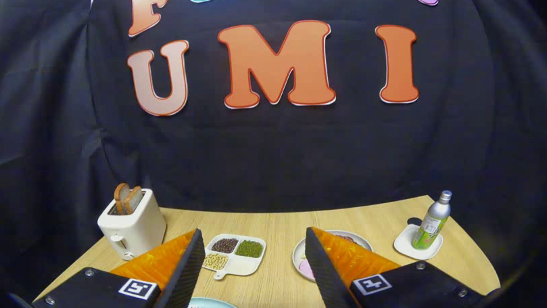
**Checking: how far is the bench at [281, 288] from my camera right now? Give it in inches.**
16.1 inches

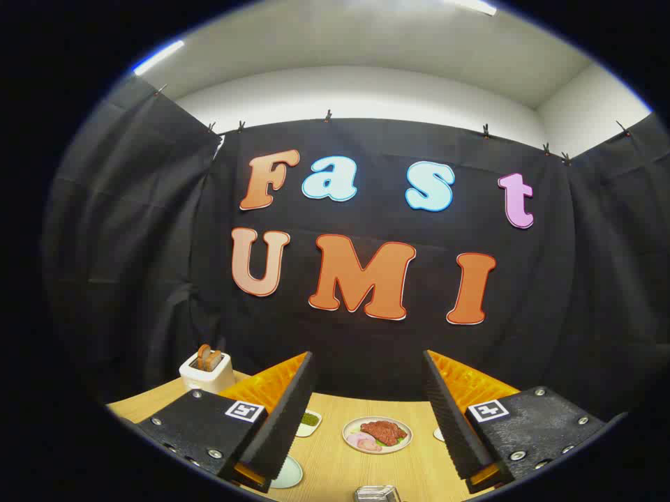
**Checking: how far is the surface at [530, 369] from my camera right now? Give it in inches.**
23.3 inches

